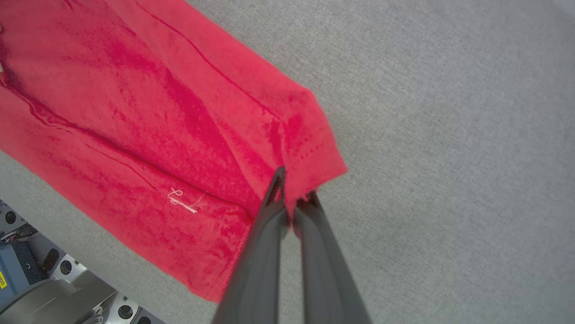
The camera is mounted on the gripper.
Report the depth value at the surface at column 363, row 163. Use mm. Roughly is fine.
approximately 187 mm
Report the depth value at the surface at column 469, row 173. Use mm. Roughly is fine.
approximately 189 mm
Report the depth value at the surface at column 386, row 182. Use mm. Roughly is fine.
approximately 187 mm
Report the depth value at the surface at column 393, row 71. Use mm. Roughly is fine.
approximately 191 mm
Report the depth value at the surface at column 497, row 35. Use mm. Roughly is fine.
approximately 202 mm
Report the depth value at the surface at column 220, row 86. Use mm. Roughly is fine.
approximately 180 mm
